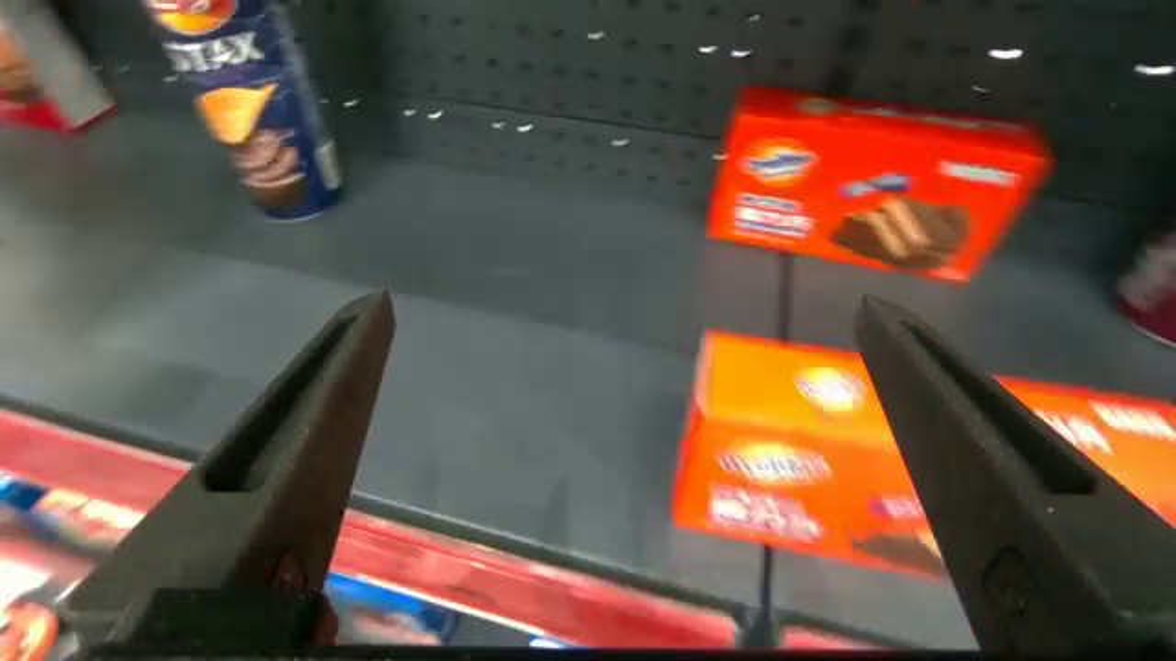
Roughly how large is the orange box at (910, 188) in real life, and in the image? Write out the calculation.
True span ≈ 18.1 cm
Edges: (728, 156), (1019, 208)
Span in the image = √((1019 - 728)² + (208 - 156)²) = 296 px
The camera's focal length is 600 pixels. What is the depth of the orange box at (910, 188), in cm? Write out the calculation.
Depth = focal length × true span / span in the image = 600 × 18.1 / 296 = 36.7 cm
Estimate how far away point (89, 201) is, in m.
0.45
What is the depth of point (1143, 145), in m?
0.37
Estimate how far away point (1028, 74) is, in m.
0.35
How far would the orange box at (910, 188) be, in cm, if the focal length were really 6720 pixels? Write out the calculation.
Depth = focal length × true span / span in the image = 6720 × 18.1 / 296 = 410.9 cm
